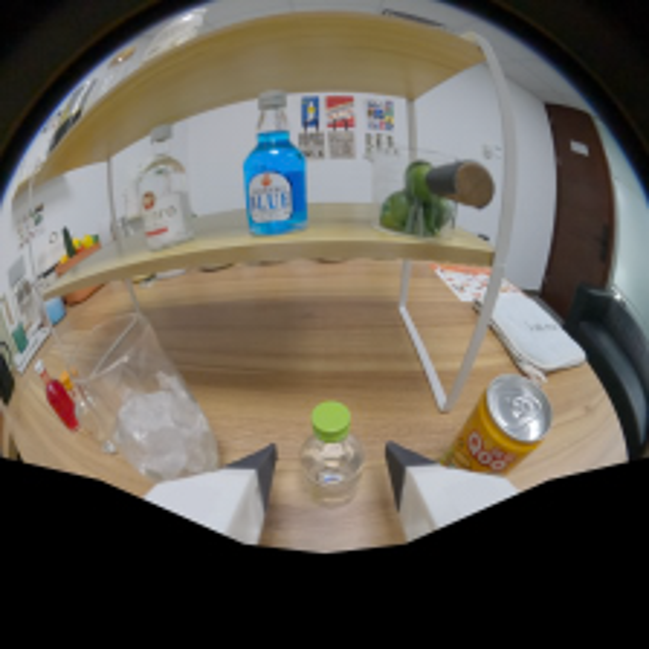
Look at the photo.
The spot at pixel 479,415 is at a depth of 119 mm.
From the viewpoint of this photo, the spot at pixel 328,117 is 1368 mm away.
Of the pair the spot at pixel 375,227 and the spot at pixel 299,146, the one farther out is the spot at pixel 299,146.
